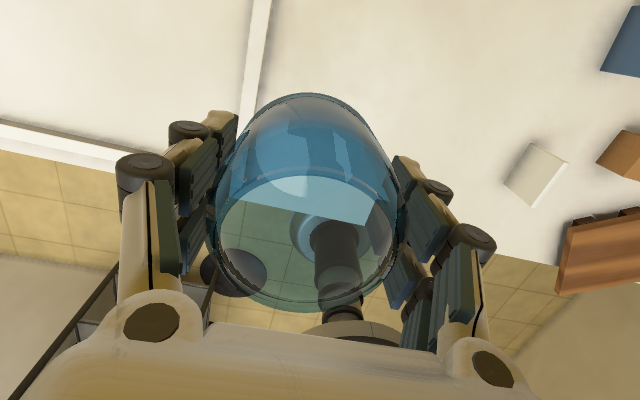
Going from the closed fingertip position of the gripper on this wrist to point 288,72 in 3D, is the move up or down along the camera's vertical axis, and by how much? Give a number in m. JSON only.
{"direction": "up", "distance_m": 0.158}

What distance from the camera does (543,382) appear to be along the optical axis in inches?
81.23

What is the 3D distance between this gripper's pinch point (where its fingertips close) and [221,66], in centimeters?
30.3

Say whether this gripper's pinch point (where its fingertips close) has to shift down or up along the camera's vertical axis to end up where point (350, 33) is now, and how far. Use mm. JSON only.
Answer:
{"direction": "up", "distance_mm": 197}

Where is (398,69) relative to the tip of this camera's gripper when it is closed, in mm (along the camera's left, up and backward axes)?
(-107, 163, -233)

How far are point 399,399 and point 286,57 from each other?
391 millimetres

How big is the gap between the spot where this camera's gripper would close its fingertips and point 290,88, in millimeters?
282

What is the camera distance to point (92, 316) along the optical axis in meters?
1.65

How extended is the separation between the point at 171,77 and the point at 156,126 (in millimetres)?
74

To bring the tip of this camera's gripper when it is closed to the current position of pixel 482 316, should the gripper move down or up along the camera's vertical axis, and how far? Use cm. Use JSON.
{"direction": "down", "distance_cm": 3.4}

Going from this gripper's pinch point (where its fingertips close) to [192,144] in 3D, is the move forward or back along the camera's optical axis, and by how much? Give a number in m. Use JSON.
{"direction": "back", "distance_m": 0.045}

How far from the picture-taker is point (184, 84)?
38.5 centimetres

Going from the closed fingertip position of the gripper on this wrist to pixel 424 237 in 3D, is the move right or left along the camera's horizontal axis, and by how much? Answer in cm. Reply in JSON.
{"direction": "right", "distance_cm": 4.5}

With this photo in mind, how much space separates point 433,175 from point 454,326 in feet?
1.38

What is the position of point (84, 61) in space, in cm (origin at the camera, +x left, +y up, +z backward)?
(29.2, 17.2, -36.8)

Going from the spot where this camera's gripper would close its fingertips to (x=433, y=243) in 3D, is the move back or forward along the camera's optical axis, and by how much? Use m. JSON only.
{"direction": "back", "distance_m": 0.040}

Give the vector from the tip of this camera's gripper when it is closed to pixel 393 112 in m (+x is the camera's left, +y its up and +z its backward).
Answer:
(-0.107, 0.116, -0.262)

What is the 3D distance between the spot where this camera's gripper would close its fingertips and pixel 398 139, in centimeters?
31.8

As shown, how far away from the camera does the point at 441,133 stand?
0.43 m

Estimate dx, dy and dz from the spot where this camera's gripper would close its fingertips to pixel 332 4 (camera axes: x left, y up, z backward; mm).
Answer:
(-20, 221, -195)
